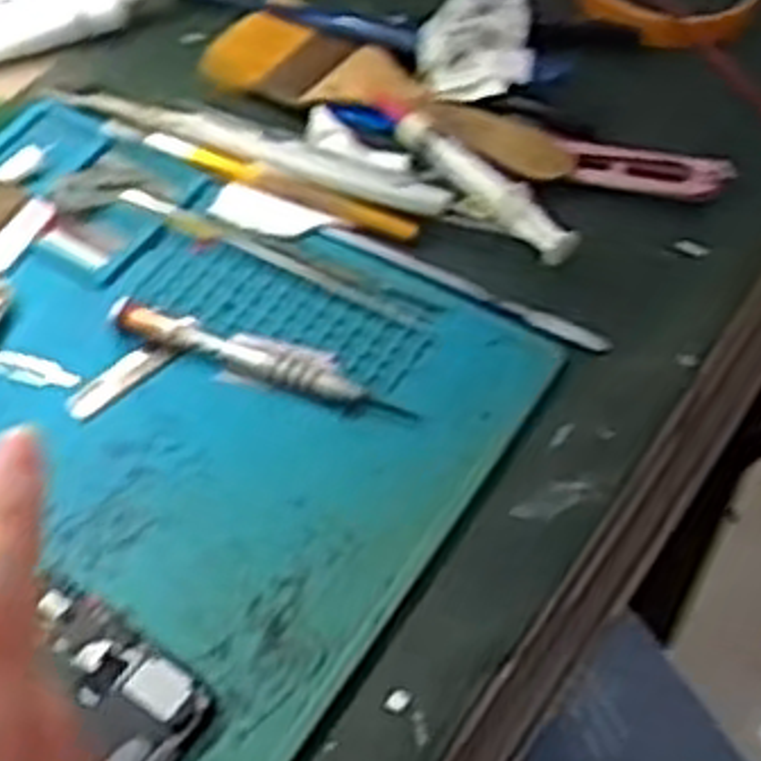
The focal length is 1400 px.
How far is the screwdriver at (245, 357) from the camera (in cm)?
49.6
